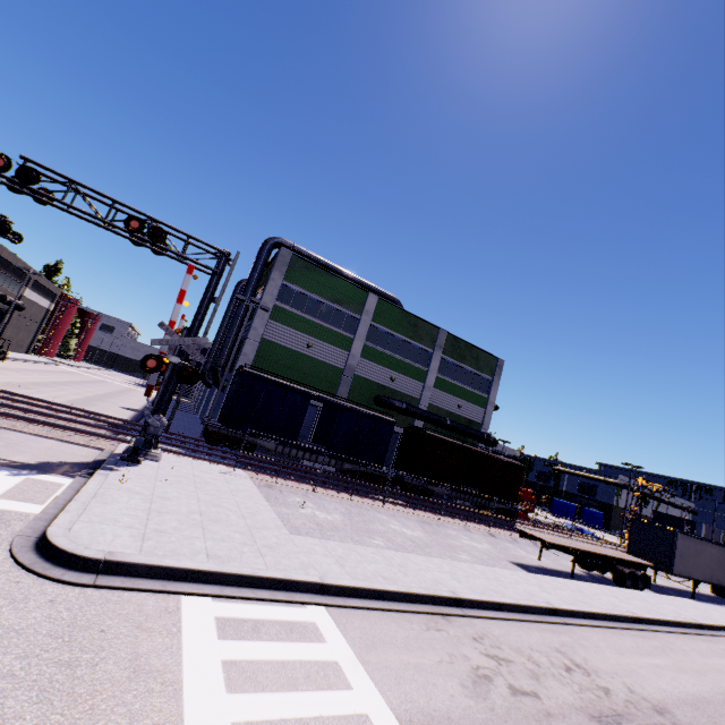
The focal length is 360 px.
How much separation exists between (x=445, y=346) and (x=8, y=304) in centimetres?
4878

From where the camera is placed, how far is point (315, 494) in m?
18.0

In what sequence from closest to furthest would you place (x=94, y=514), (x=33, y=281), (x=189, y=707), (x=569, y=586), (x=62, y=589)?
(x=189, y=707) < (x=62, y=589) < (x=94, y=514) < (x=569, y=586) < (x=33, y=281)

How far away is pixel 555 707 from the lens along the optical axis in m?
6.46

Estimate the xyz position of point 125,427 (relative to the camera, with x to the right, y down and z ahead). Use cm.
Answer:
(-1239, 340, 1892)

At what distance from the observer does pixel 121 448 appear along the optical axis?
47.2ft

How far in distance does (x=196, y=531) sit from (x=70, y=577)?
9.63 ft

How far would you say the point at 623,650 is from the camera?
33.6 ft

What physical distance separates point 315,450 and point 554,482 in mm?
75667

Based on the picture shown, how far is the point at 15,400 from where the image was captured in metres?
17.2

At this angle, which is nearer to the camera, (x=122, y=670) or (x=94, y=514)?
(x=122, y=670)

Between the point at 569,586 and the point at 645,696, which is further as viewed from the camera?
the point at 569,586

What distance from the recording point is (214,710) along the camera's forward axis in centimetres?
425

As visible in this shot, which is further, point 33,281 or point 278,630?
point 33,281

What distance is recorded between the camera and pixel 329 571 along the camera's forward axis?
865 cm

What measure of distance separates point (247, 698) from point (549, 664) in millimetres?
7024

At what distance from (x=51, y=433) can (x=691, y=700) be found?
826 inches

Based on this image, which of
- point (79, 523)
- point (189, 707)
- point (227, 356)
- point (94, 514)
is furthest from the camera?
point (227, 356)

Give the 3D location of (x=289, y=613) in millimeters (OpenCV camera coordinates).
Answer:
(-1374, 4718, 6816)

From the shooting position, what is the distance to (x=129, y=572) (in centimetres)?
634

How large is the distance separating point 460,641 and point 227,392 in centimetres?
2141

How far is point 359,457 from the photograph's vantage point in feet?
80.0

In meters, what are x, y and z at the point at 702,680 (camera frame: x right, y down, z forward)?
(9.27, 8.66, 9.88)
